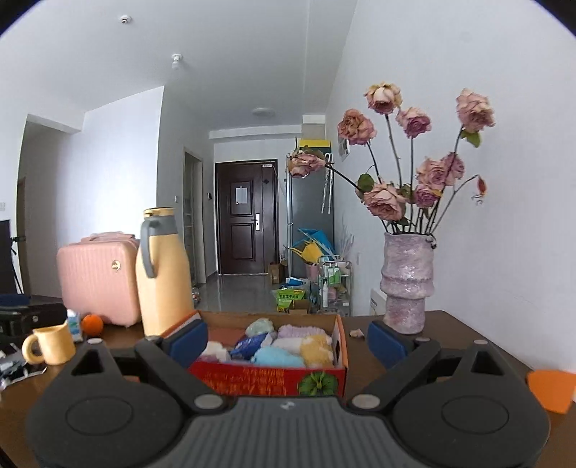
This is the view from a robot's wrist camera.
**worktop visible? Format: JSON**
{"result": true}

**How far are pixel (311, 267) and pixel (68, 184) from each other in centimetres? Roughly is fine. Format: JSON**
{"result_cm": 340}

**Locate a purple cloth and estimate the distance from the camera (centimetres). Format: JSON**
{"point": null, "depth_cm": null}

